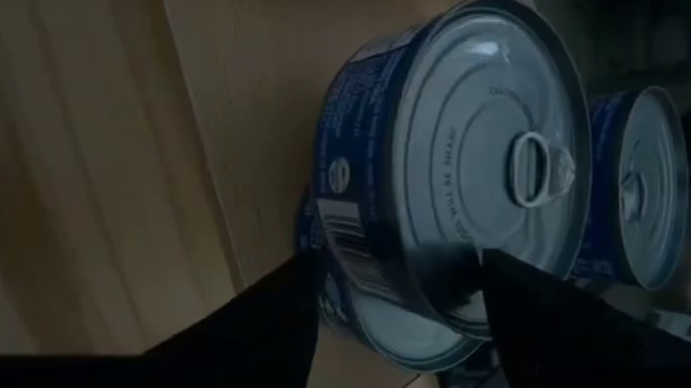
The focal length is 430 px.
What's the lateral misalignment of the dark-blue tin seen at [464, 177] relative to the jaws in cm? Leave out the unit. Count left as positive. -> -1.5
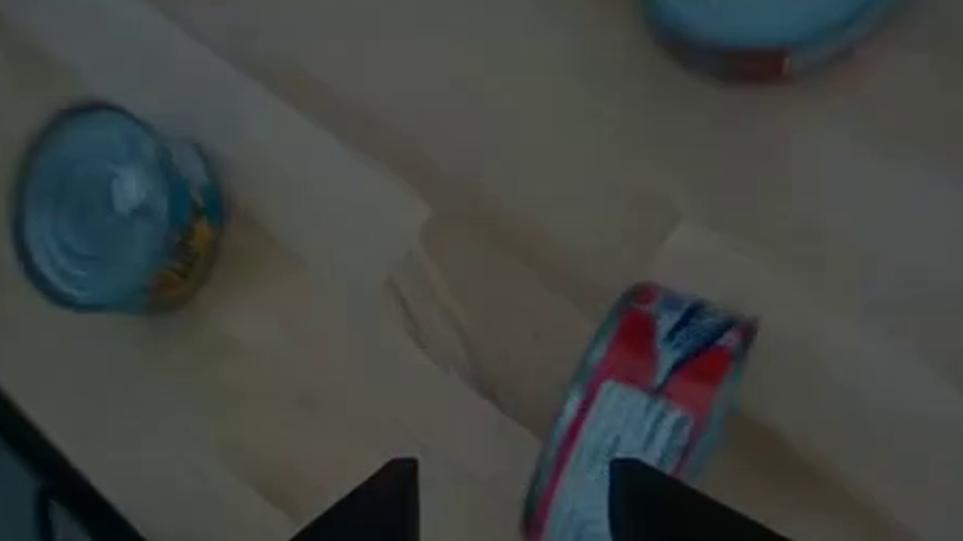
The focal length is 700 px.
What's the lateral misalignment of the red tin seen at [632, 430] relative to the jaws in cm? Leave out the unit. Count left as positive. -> -3.1
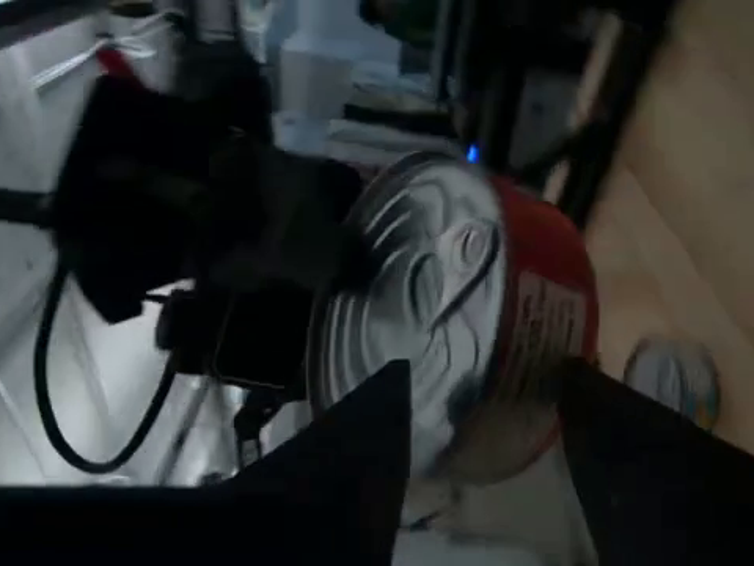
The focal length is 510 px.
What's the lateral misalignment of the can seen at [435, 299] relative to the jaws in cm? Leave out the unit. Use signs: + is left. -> 1.1
